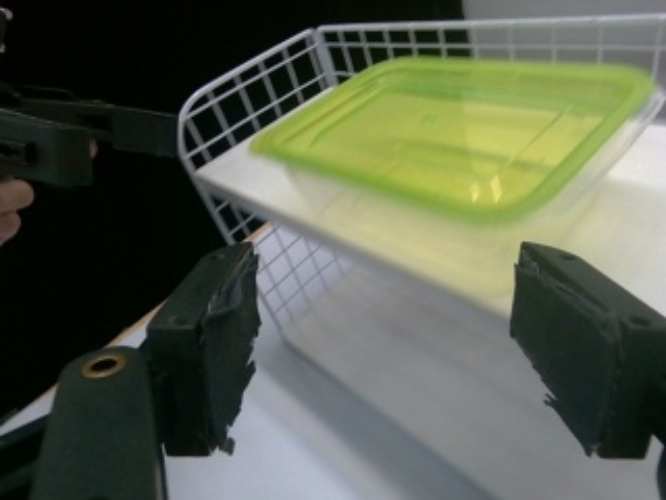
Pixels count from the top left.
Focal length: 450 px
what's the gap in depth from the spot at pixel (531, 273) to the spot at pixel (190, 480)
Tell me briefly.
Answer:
Roughly 294mm.
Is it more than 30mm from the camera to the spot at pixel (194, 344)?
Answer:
yes
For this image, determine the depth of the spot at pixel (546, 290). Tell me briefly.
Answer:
Close to 85mm.
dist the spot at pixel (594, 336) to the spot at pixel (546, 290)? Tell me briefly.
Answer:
Roughly 14mm.
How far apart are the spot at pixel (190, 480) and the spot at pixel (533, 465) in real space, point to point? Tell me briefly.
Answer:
Around 274mm, point to point.
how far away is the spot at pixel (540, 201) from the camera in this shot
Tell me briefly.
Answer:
Estimated at 147mm.
